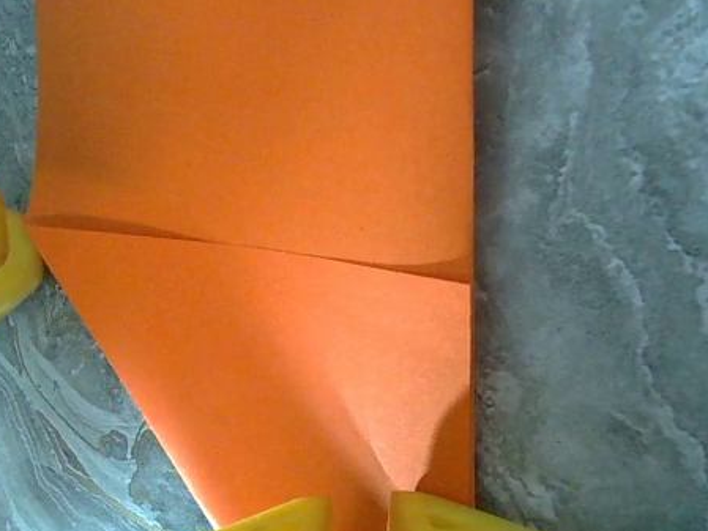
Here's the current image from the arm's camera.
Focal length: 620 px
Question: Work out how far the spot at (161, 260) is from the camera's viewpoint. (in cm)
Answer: Looks like 11.4 cm.

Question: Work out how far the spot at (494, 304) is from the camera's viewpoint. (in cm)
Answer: Maybe 8.2 cm.

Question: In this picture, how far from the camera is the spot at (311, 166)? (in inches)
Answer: Its depth is about 3.7 in.

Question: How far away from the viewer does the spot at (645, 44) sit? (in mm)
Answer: I'd say 70 mm.

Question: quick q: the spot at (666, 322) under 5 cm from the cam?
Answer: No.

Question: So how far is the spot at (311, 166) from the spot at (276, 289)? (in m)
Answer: 0.021 m

